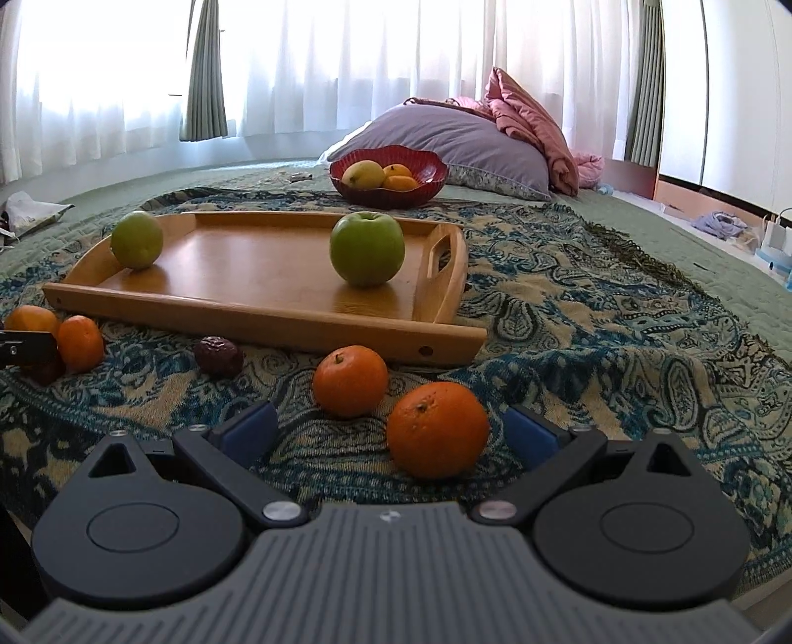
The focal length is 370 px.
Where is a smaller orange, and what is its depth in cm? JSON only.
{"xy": [350, 380], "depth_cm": 16.3}
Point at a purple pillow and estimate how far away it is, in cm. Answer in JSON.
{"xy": [446, 144], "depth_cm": 94.8}
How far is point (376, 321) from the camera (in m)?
0.199
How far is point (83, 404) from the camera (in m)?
0.147
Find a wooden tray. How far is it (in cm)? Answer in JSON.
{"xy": [248, 317], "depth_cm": 20.5}
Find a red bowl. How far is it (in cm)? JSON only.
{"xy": [389, 191], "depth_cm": 57.9}
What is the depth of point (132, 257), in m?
0.280
